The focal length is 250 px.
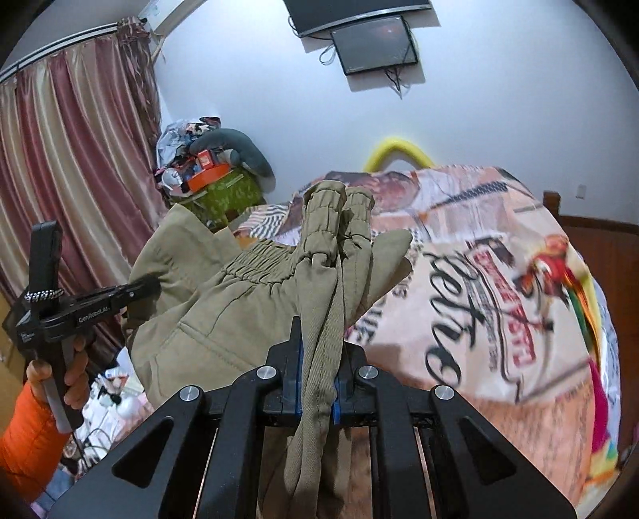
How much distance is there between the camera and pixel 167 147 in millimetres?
1509

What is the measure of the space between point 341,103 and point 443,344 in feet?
4.388

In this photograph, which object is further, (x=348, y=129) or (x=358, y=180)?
(x=348, y=129)

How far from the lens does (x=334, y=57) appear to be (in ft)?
3.207

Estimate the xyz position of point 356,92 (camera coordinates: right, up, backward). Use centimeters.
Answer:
(23.5, 93.2, -108.1)

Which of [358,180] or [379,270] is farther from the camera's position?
[358,180]

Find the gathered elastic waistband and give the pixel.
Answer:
(260,263)

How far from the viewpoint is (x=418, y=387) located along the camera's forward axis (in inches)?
9.97

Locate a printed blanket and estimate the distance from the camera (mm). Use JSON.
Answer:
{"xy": [479, 319], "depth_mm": 272}

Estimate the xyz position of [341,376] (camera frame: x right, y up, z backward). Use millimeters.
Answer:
(11, -42, -87)

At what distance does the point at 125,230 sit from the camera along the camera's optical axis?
1.290 metres

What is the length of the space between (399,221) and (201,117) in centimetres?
164.2

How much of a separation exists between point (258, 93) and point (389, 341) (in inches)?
62.74

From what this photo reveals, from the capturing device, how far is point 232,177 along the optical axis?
147.9 centimetres

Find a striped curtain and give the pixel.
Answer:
[72,159]

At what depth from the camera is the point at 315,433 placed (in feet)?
0.261

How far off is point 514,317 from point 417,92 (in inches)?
47.66

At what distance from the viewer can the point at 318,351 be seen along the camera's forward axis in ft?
0.329

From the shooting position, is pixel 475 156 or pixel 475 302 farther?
pixel 475 156

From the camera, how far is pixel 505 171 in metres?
0.477

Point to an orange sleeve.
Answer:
(28, 443)
